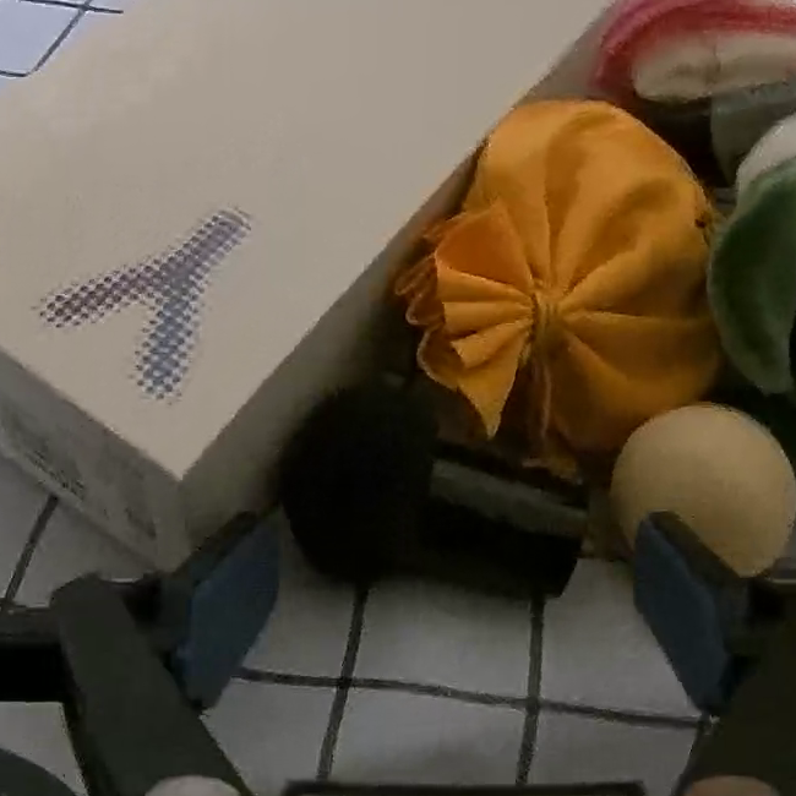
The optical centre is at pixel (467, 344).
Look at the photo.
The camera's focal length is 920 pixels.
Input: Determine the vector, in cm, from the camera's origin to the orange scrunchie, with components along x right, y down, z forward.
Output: (1.8, -0.4, 17.2)
